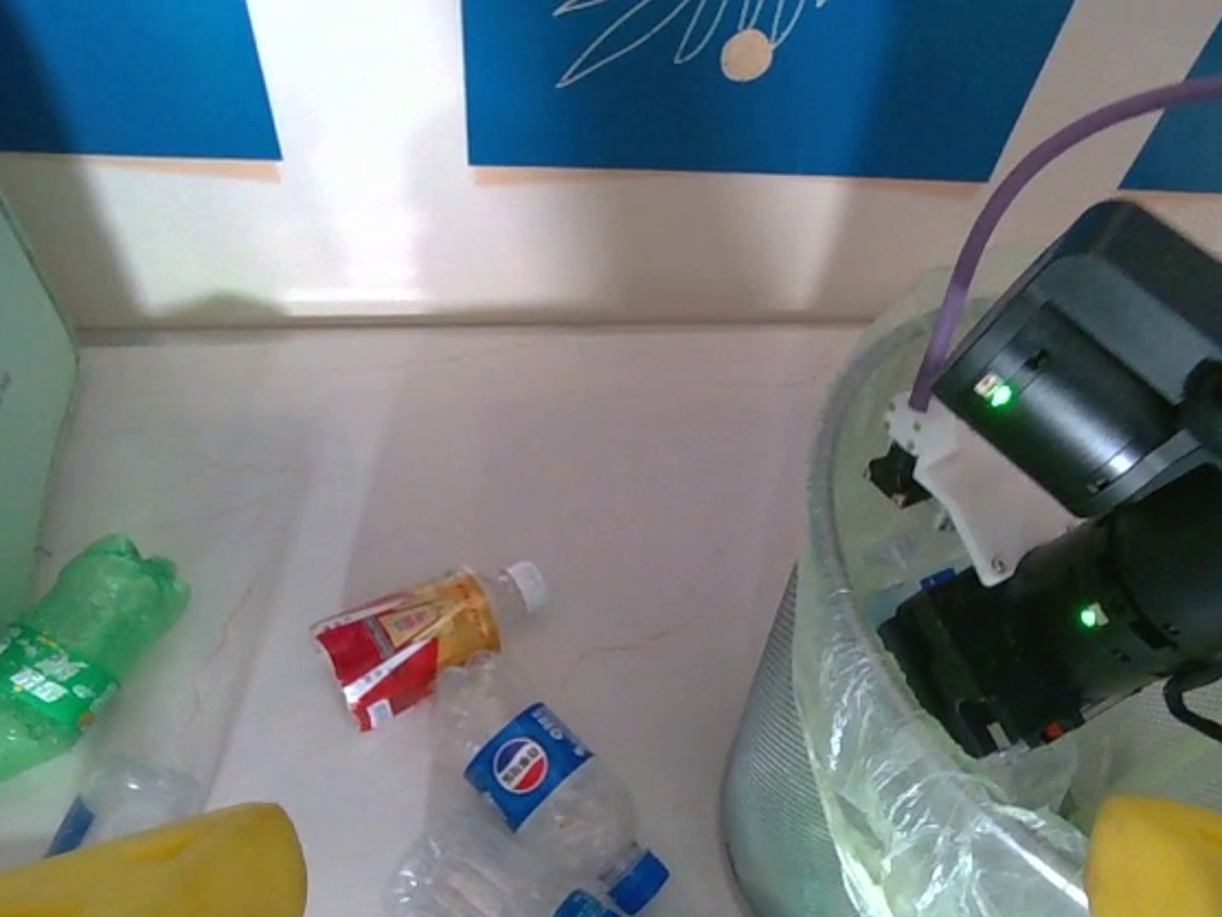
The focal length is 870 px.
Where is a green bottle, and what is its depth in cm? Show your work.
Position in the image: (55, 668)
Opposite edges: (21, 622), (100, 707)
Apparent span = √((100 - 21)² + (707 - 622)²) = 116 px
Physical span ≈ 5.8 cm
Depth = focal length × physical span / apparent span = 870 × 5.8 / 116 = 43.5 cm
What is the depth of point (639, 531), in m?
0.603
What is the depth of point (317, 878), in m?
0.439
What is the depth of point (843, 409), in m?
0.301
